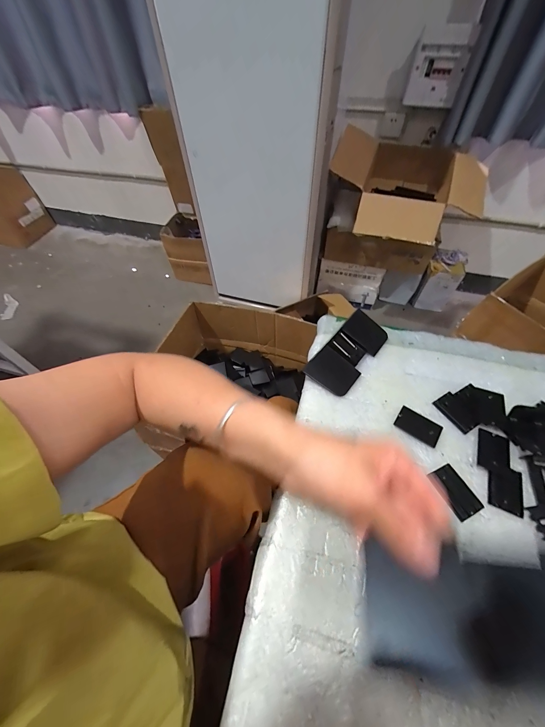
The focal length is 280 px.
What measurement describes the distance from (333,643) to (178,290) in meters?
1.848

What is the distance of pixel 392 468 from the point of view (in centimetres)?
19.0

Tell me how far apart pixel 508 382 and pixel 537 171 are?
136.4cm

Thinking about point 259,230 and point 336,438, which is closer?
point 336,438

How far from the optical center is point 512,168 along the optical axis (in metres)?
1.166

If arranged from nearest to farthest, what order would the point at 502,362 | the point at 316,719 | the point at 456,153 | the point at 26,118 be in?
the point at 316,719, the point at 502,362, the point at 456,153, the point at 26,118

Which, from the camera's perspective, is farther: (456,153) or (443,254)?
(443,254)

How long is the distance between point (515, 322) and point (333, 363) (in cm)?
100.9

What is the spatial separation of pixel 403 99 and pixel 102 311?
196.1 centimetres

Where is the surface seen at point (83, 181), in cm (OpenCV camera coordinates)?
(-128.7, -124.1, 187.8)

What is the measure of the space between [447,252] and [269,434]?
1724 mm

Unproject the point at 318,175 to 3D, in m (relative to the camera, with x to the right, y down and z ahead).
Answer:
(0.175, -0.713, 1.042)

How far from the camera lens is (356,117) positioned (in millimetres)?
1139

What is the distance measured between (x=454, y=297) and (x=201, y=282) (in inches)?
62.64

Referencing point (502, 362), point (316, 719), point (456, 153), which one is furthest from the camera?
point (456, 153)

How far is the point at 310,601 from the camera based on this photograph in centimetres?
27.3

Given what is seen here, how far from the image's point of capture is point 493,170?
3.900ft

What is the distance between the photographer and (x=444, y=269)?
1.426 metres

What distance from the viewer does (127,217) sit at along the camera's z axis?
2.047 m

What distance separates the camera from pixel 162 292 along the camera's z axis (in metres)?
1.824

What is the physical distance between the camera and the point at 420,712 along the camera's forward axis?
0.230 metres

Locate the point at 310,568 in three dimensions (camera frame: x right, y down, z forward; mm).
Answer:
(39, 214, 287)

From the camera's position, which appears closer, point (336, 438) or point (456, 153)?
point (336, 438)
